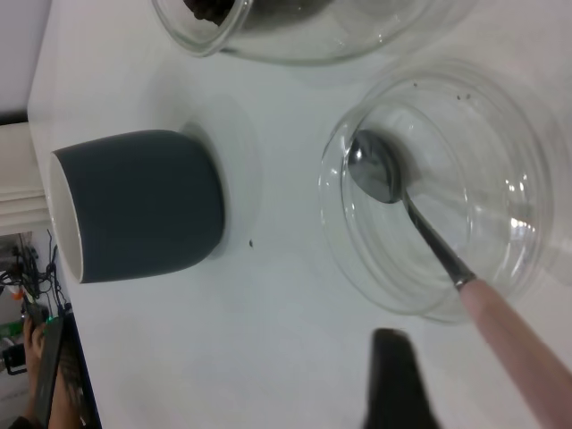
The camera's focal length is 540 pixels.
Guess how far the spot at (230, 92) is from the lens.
31cm
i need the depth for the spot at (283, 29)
26cm
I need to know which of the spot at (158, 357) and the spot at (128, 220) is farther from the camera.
the spot at (158, 357)
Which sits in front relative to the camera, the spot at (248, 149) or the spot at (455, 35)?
the spot at (455, 35)
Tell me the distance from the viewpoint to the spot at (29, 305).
194cm
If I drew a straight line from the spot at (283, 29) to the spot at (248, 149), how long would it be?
7cm
